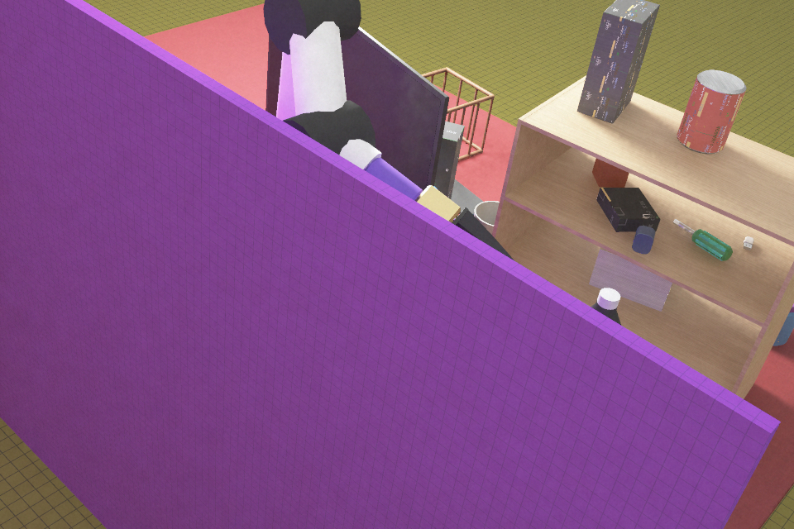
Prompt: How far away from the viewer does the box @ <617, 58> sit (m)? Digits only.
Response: 1.45

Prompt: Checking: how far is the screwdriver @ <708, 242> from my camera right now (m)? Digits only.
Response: 1.49

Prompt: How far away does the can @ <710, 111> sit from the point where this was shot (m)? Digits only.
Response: 1.42

